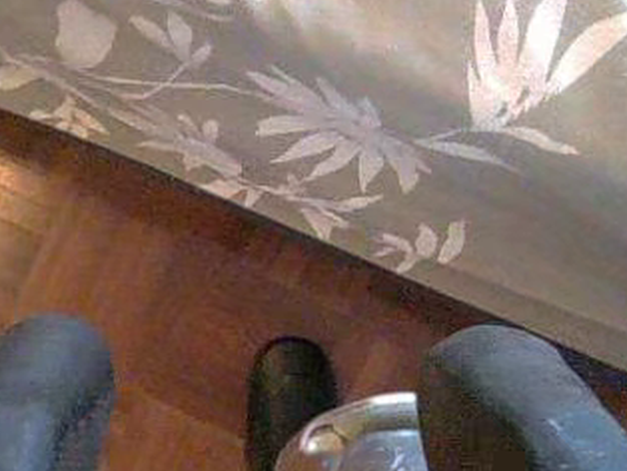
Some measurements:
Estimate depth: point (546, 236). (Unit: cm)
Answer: 33.5 centimeters
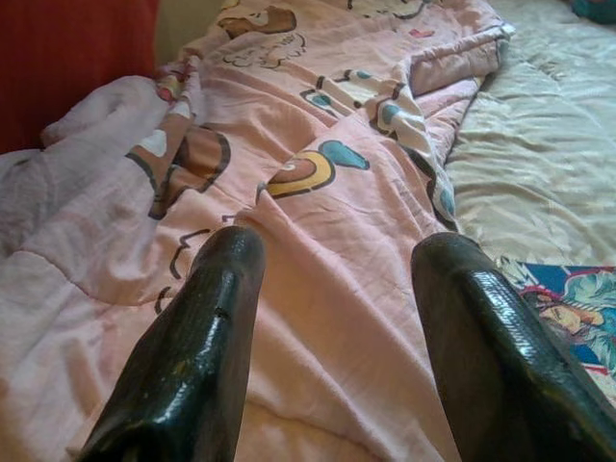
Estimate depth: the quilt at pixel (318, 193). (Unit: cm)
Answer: 30.1 centimeters
